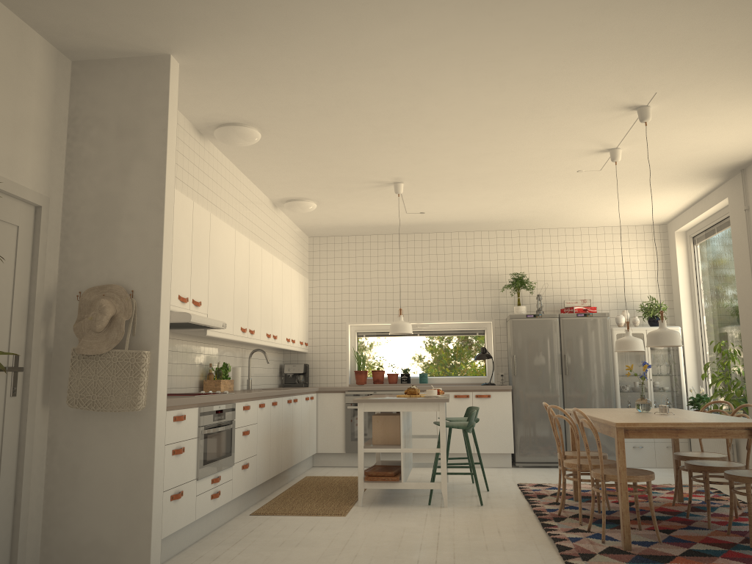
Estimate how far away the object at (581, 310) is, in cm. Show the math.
Edge pixels: (560, 310), (596, 310)
Actual size ≈ 44.0 cm
Size in the image = 596 − 560 = 36 px
Focal length ≈ 650 px
Distance = focal length × actual size ÷ size in the image = 650 × 44.0 ÷ 36 = 794.4 cm
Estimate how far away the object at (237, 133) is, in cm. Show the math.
Edge pixels: (213, 131), (260, 138)
Actual size ≈ 35.8 cm
Size in the image = √((260 − 213)² + (138 − 131)²) = 48 px
Distance = focal length × actual size ÷ size in the image = 650 × 35.8 ÷ 48 = 484.8 cm
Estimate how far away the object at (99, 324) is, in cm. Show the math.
Edge pixels: (103, 285), (103, 353)
Actual size ≈ 36.7 cm
Size in the image = 353 − 285 = 68 px
Distance = focal length × actual size ÷ size in the image = 650 × 36.7 ÷ 68 = 350.8 cm
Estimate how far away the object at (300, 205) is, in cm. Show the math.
Edge pixels: (283, 205), (317, 206)
Actual size ≈ 36.1 cm
Size in the image = √((317 − 283)² + (206 − 205)²) = 34 px
Distance = focal length × actual size ÷ size in the image = 650 × 36.1 ÷ 34 = 690.1 cm
